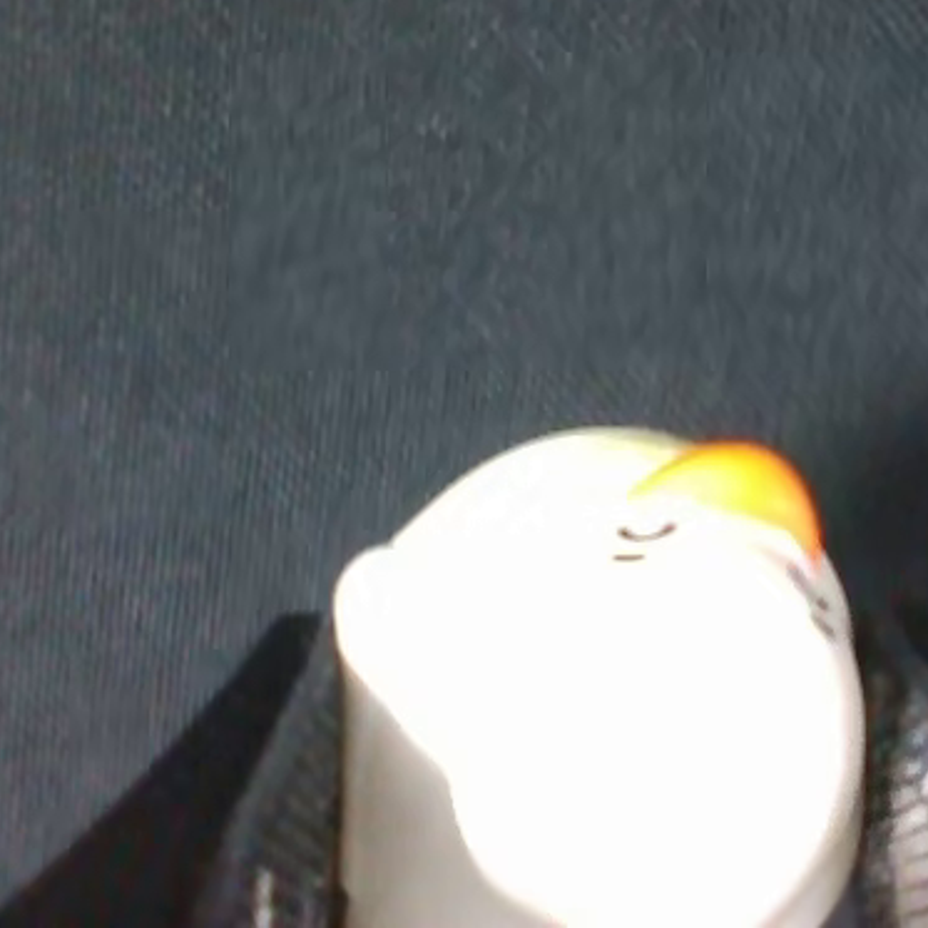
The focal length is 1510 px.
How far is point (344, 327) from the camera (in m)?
0.21
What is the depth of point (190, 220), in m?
0.21
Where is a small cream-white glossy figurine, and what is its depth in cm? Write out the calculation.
Pixel: (605, 697)
Endpoints: (344, 677), (857, 677)
Span in pixels = 857 − 344 = 513 px
Real span ≈ 3.6 cm
Depth = focal length × real span / span in pixels = 1510 × 3.6 / 513 = 10.6 cm
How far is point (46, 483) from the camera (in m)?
0.22
